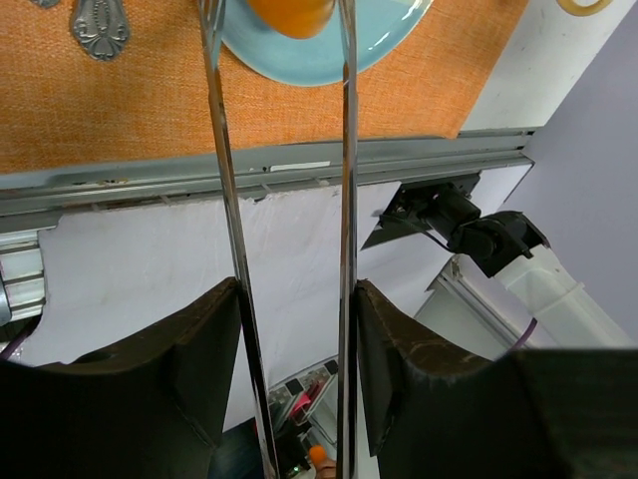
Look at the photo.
Please report the distance between the lens and point (253, 66). Tell me briefly.
Depth: 0.243m.
Work out how far point (81, 273) is from the camera's viewpoint. Tell me briefly.
I'd estimate 0.300m.
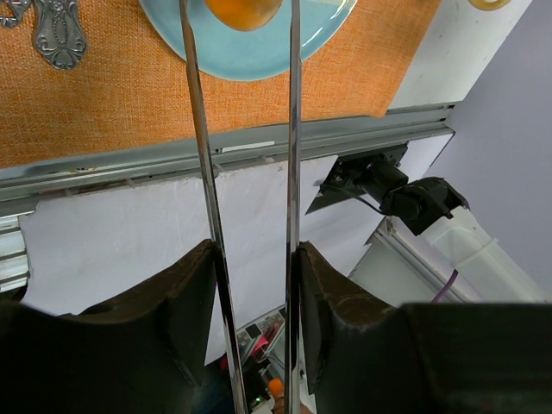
Please report the distance between the lens and point (47, 21). Tell me briefly.
Depth: 0.177m.
Work out how far point (530, 264) is from the camera's viewpoint. Tell me briefly.
I'd estimate 0.693m.
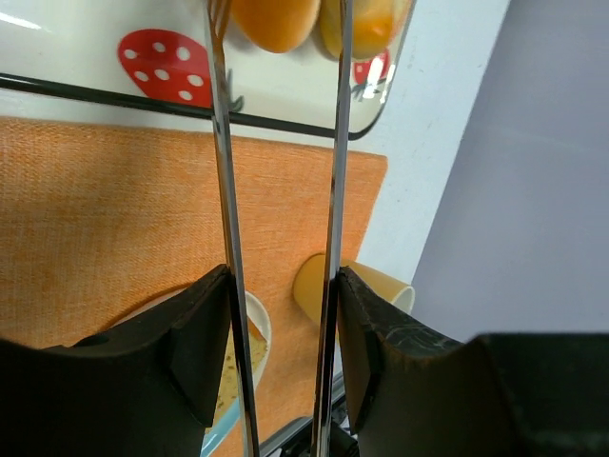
Please report the distance between the lens and point (304, 188). Tell me briefly.
Depth: 0.324m.
Work out how far point (433, 32) is from the camera's viewpoint. Tell me briefly.
I'd estimate 0.421m.
